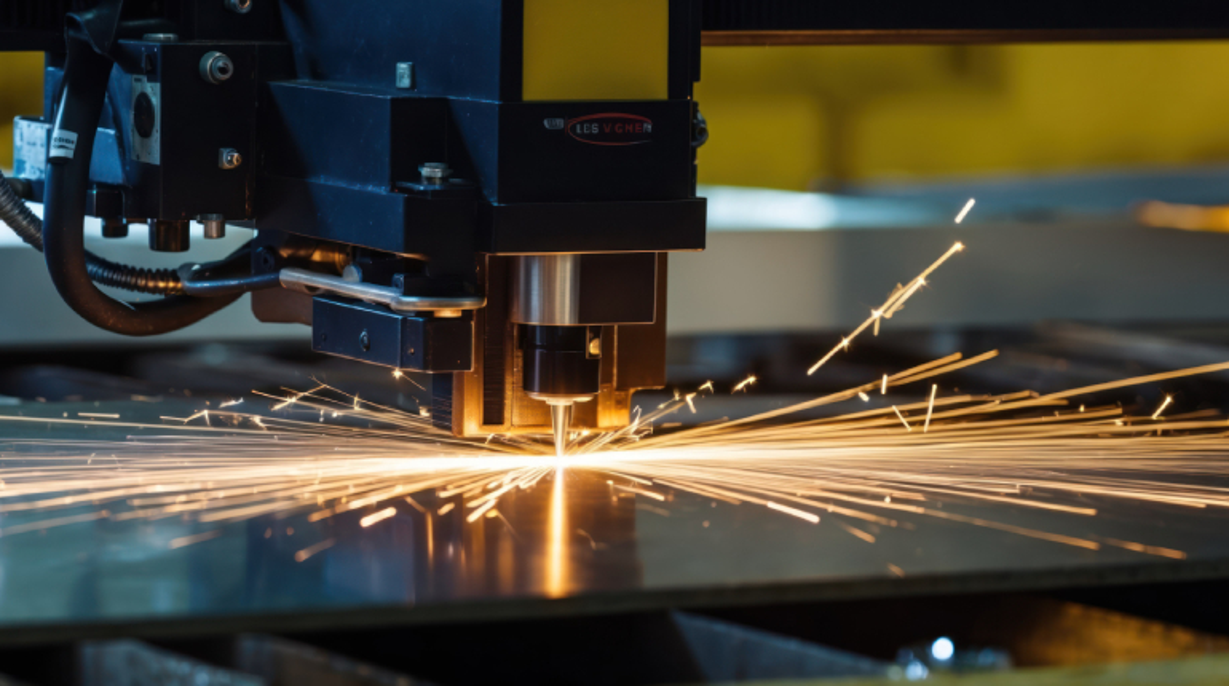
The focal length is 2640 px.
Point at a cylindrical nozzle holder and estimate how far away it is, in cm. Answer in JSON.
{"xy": [559, 362], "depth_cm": 135.2}
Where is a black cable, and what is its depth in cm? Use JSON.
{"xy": [72, 212], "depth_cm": 137.6}
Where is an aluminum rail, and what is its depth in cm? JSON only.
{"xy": [374, 292], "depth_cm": 132.5}
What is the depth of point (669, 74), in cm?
132.7
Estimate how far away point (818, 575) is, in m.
1.185
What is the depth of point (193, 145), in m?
1.372
